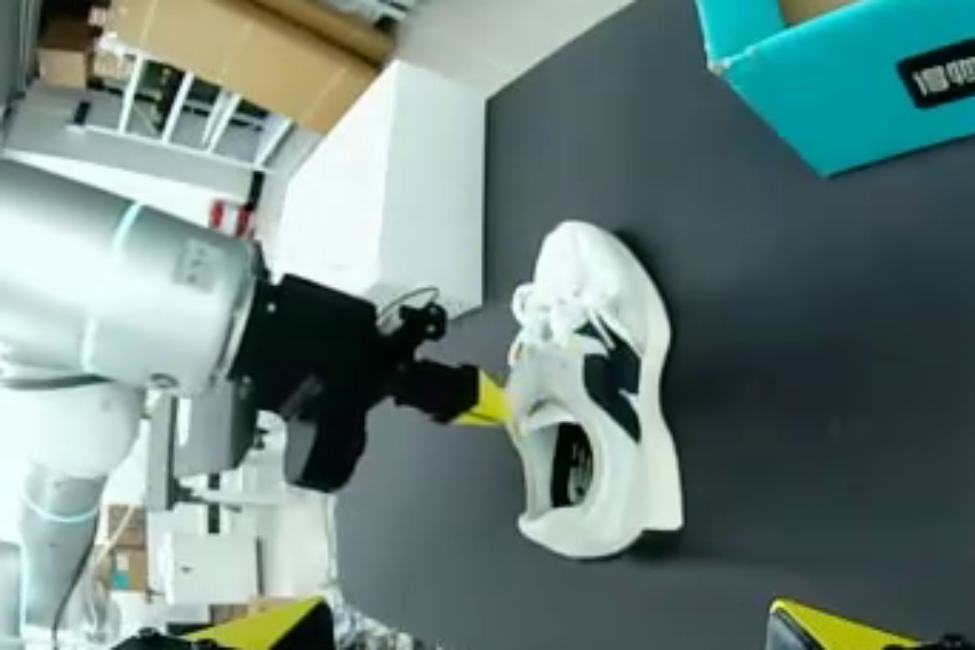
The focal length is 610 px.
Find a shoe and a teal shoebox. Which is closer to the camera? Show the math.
Shoe: at (585, 423), depth ≈ 43.1 cm
Teal shoebox: at (922, 47), depth ≈ 24.2 cm
Comparison: 24.2 < 43.1
Closer to the camera: teal shoebox
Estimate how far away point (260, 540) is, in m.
3.618
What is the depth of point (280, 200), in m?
4.300
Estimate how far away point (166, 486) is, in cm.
249.9
